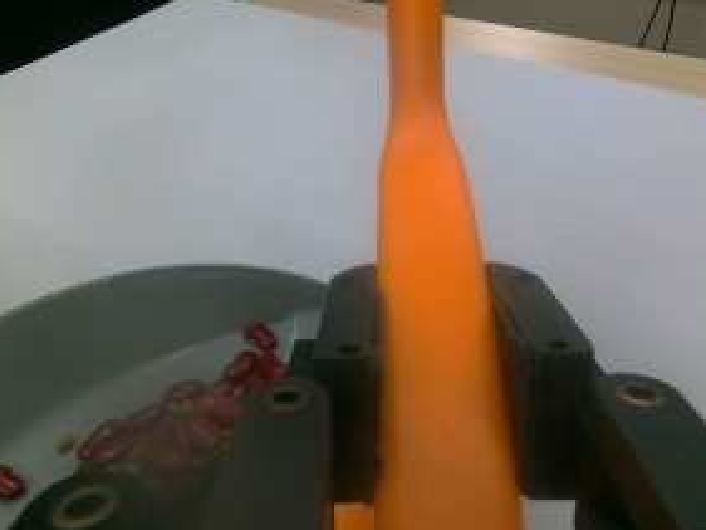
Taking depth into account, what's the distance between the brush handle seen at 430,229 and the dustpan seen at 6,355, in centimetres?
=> Just about 15 cm.
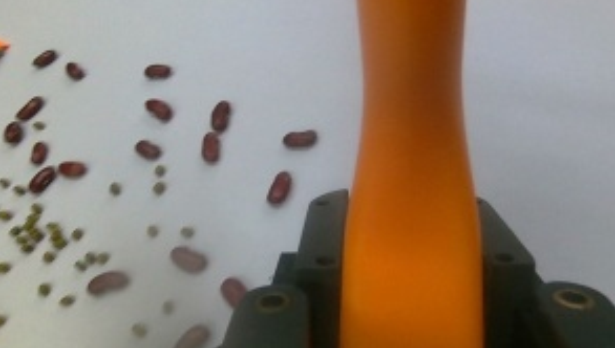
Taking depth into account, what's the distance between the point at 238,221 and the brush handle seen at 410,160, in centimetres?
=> Just about 13 cm.
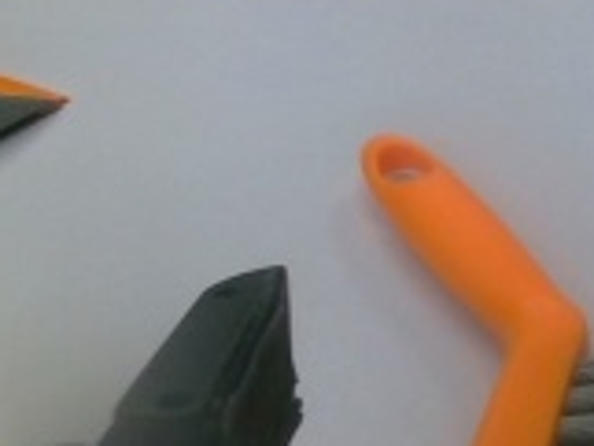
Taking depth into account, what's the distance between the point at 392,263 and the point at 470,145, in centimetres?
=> Just about 6 cm.
